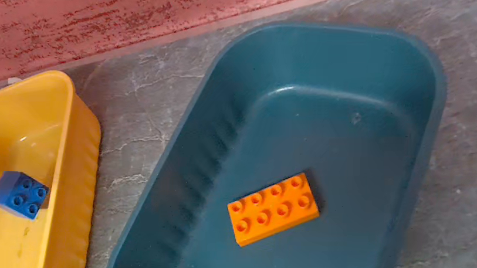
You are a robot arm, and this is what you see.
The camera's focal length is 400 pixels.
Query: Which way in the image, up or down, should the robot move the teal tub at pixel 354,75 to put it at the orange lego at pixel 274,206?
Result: Down.
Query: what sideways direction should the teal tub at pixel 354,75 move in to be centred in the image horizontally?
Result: Left.
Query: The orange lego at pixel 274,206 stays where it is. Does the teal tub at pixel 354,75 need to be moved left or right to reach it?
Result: Left.
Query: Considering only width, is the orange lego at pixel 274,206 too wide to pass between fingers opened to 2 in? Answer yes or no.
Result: No.
